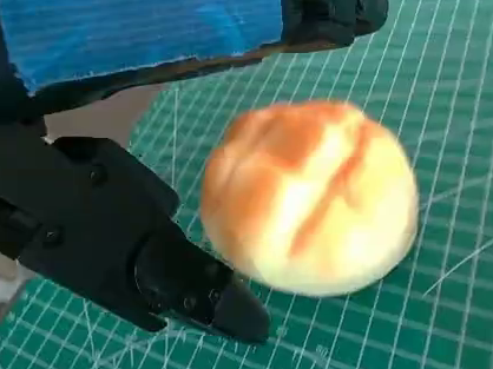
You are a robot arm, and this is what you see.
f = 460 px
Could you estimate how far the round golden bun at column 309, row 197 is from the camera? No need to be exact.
around 15 cm
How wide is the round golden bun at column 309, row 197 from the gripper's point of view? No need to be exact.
around 8 cm
